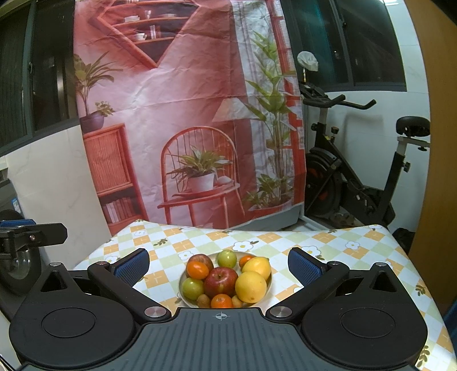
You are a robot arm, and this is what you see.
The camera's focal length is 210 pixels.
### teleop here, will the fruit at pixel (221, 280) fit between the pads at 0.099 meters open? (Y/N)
Y

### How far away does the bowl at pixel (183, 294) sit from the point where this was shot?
~0.389 meters

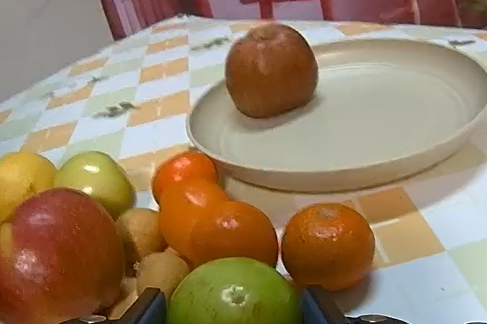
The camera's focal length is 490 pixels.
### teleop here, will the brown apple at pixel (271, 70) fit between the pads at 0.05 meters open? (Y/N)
N

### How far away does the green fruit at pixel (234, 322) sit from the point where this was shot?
~0.126 meters

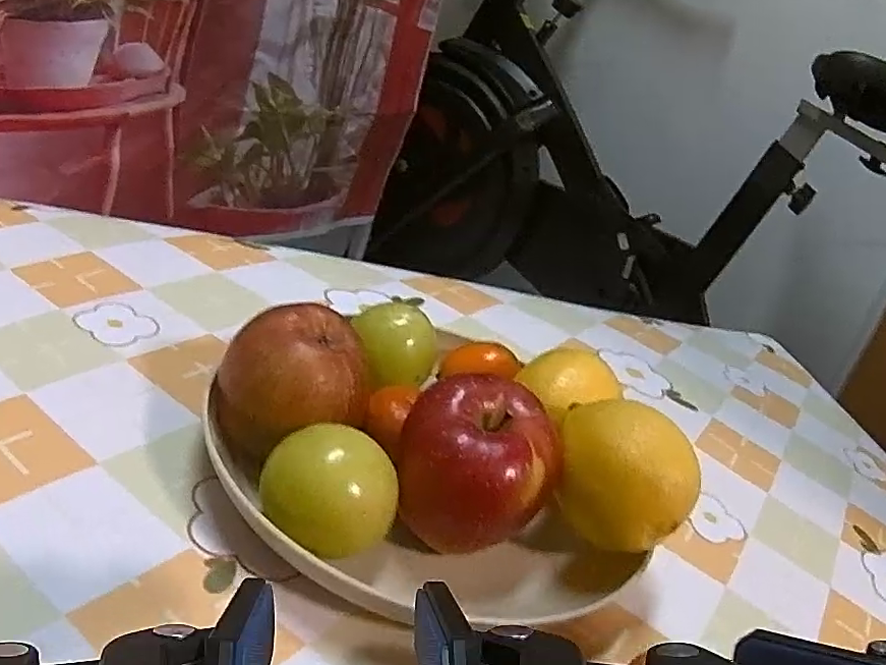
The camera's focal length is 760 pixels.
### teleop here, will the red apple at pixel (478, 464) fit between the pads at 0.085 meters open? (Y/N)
Y

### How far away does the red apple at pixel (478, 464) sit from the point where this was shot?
~0.256 meters

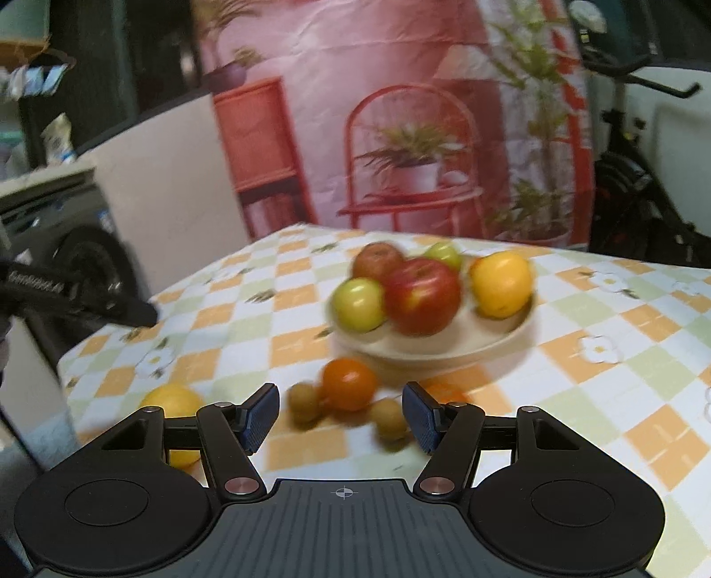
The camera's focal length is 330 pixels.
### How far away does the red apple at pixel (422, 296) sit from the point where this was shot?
~0.241 meters

